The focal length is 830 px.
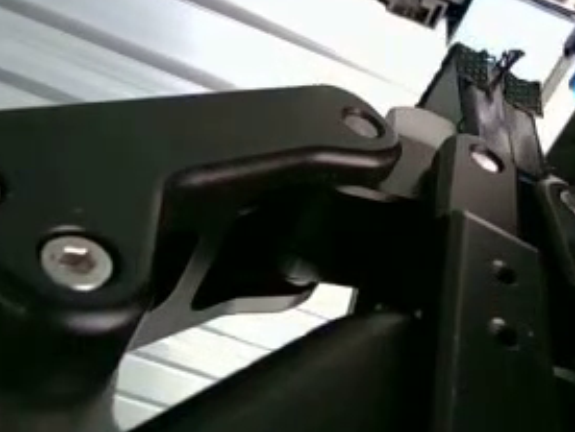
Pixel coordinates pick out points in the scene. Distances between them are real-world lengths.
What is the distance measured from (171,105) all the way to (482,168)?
0.046 m

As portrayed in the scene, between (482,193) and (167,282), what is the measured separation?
4.4cm

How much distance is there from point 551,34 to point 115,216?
0.477 feet

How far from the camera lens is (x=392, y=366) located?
0.277 ft

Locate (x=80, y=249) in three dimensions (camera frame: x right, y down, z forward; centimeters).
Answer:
(-1.8, 0.3, 7.7)

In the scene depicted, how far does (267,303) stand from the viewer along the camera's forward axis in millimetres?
110

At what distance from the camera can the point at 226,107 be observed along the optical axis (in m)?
0.104

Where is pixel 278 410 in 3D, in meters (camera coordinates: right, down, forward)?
(-0.001, 0.017, 0.075)

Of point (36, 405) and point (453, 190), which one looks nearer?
point (36, 405)

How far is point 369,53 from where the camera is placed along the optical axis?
0.379 metres

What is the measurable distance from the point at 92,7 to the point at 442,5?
0.752ft

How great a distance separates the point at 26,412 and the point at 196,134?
0.036m

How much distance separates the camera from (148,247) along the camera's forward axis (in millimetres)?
80

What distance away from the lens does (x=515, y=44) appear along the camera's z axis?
197mm

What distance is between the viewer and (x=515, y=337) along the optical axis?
0.084 metres

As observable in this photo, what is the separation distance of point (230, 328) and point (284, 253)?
15.80 inches

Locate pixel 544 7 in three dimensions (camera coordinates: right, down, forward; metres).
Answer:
(0.063, -0.051, 0.193)

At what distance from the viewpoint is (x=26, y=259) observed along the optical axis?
2.90 inches

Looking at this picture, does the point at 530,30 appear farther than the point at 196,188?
Yes

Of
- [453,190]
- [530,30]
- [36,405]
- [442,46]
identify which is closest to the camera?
[36,405]

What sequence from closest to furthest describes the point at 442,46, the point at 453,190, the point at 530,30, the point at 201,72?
1. the point at 453,190
2. the point at 530,30
3. the point at 442,46
4. the point at 201,72

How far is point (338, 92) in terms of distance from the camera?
0.119m

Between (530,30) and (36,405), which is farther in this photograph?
(530,30)
